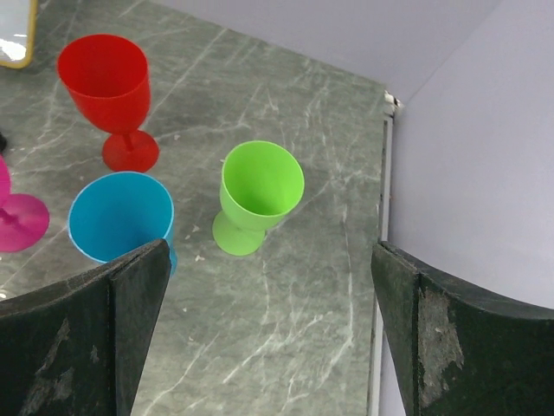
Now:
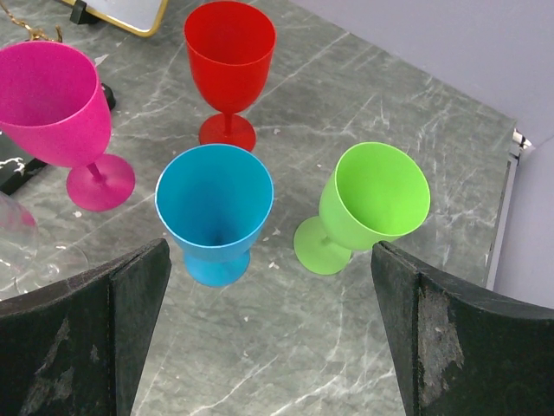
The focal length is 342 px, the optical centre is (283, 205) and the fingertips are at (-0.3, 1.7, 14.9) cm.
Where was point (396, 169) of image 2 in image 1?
[275, 160]
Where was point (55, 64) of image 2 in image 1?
out of view
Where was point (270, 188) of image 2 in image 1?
[169, 201]
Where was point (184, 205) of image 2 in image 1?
[100, 230]
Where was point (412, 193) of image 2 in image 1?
[292, 176]
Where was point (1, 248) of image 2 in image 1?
out of view
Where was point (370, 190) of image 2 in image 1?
[260, 181]
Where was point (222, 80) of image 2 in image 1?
[108, 111]
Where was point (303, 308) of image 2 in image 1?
[233, 288]
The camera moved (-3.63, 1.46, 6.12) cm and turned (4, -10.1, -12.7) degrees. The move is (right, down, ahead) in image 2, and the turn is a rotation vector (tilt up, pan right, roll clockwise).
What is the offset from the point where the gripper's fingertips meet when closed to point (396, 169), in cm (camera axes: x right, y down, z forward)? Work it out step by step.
Match in image 1: (275, 160)
Lens distortion: small
With the camera's turn undone = (275, 160) rotated by (-4, 10.1, 12.7) degrees = (343, 190)
Shift in x = 343 - 396 = -53 px
Pixels from centre = 343 - 283 = 60 px
Depth = (focal length · move right - pixels from centre · move ahead) / shift = (342 · (-3.63) - 60 · 6.12) / (-53) = (-1241.46 - 367.2) / (-53) = -1608.66 / (-53) = 30.4 cm
Right of the camera = (x - centre x) · depth / focal length = (396 - 283) · 30.4 / 342 = 10.0 cm
Down from the camera = (y - centre y) · depth / focal length = (169 - 205) · 30.4 / 342 = -3.2 cm
From the fingertips = (right, down, depth) - fingertips = (10.0, -3.2, 30.4) - (-0.3, 1.7, 14.9) = (10.3, -4.9, 15.5) cm
Would closing now pinch that exact spot? no
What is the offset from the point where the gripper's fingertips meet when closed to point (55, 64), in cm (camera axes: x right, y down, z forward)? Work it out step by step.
Match in image 1: out of view, so can't triangulate
Estimated depth ≈ 28.1 cm
Right of the camera ≈ -19.0 cm
Down from the camera ≈ -11.8 cm
From the fingertips = (right, down, depth) - fingertips = (-19.0, -11.8, 28.1) - (-0.3, 1.7, 14.9) = (-18.7, -13.5, 13.2) cm
Would closing now pinch that exact spot? no
